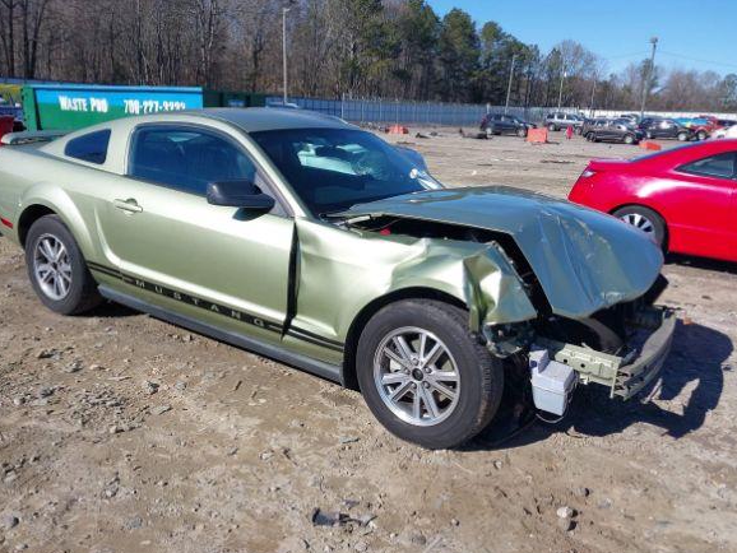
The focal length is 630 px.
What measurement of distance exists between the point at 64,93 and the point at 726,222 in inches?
560

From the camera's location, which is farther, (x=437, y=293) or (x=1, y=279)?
(x=1, y=279)

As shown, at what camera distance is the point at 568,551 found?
8.45 feet

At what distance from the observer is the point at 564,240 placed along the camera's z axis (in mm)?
3318

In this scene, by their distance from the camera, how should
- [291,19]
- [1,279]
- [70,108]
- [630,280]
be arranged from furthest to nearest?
1. [291,19]
2. [70,108]
3. [1,279]
4. [630,280]

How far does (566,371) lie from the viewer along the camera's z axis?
9.64 feet

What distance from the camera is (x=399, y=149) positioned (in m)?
5.00

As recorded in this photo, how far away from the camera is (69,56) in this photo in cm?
6634

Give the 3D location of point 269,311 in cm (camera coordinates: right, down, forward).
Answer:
(-57, 20, 361)

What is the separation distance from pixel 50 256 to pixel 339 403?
2652 millimetres

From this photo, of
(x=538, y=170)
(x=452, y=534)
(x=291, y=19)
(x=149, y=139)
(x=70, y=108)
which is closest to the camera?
(x=452, y=534)

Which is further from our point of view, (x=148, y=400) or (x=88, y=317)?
(x=88, y=317)

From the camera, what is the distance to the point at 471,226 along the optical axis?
3208 mm

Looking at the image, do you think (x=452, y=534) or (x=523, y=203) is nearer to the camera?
(x=452, y=534)

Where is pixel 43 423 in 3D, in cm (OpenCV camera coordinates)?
(-176, 80, 338)

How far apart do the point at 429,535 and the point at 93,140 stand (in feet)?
12.2

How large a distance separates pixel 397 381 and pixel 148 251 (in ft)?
6.38

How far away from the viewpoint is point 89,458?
3089mm

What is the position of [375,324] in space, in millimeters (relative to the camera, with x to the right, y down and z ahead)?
(35, 245, 3223)

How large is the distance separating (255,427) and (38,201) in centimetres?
263

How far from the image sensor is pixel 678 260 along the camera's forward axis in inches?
294

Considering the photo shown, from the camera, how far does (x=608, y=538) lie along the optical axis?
2.66m

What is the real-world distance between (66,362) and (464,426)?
2.70 m
